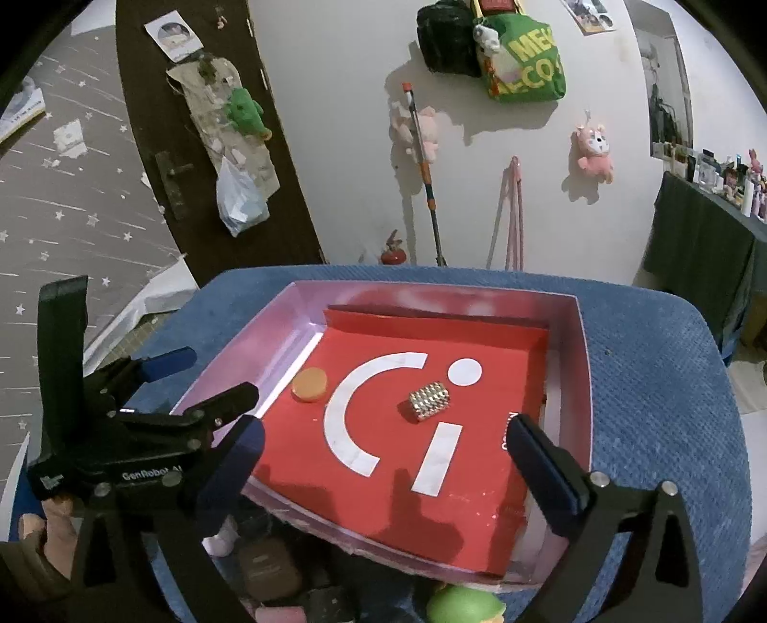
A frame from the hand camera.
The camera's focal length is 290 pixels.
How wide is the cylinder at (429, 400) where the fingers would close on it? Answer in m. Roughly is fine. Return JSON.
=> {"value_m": 0.03}
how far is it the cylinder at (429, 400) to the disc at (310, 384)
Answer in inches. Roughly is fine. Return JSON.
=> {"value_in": 5}
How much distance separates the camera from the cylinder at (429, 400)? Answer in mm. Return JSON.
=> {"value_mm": 233}
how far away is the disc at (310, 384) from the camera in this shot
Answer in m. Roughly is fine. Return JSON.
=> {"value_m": 0.29}
